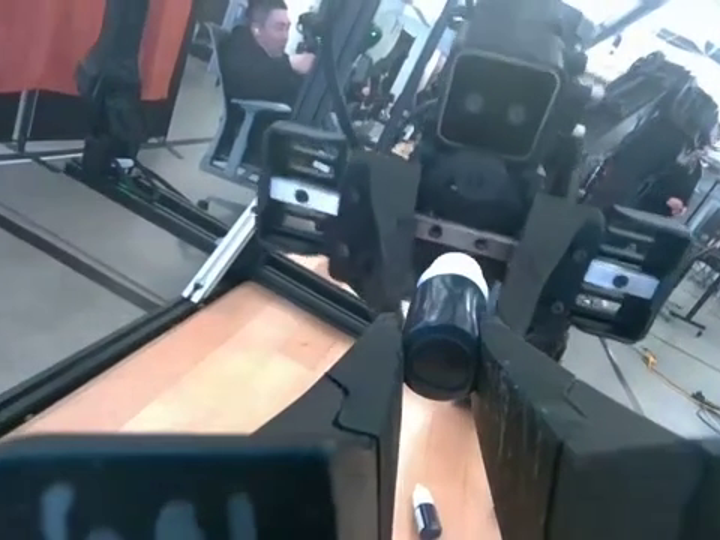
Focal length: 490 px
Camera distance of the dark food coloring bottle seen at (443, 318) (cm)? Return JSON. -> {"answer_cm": 9.8}
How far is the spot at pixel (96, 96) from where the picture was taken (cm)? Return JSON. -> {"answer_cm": 62.7}
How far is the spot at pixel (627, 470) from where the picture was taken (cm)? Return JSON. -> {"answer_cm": 4.7}
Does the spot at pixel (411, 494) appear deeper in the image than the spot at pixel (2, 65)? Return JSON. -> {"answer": false}
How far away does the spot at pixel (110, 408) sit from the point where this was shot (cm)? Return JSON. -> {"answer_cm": 38.2}
